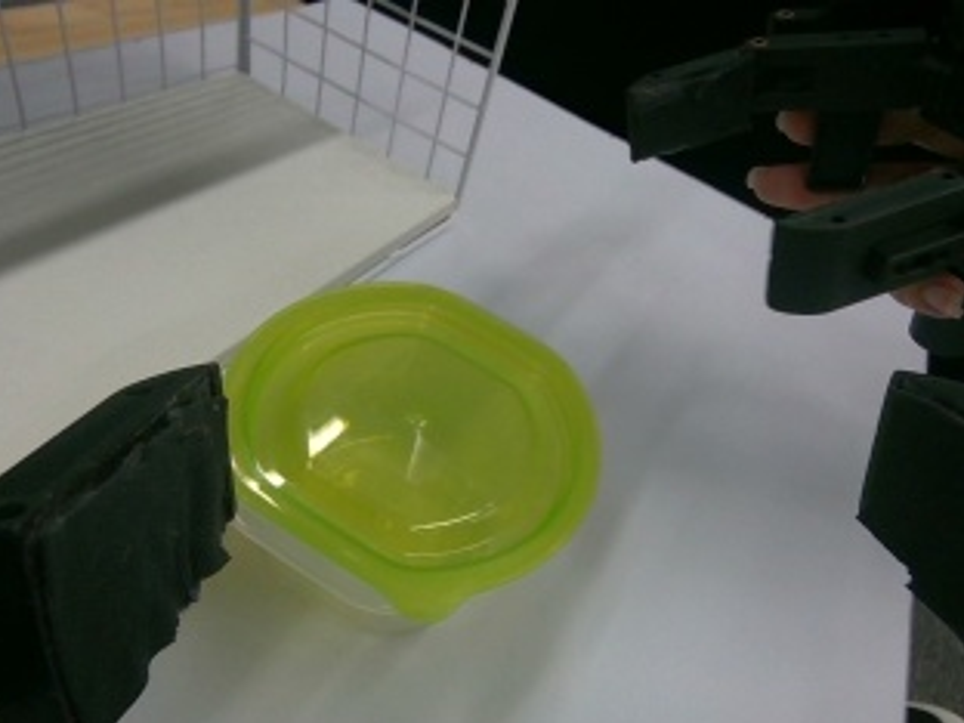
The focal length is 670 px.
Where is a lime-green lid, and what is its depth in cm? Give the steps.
Pixel: (415, 437)
Edge pixels: (250, 338), (566, 538)
Size in pixels = √((566 − 250)² + (538 − 338)²) = 374 px
Physical size ≈ 10.1 cm
Distance from the camera = focal length × physical size ÷ size in pixels = 670 × 10.1 ÷ 374 = 18.1 cm
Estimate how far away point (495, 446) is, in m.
0.194
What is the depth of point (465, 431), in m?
0.195
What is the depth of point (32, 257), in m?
0.247
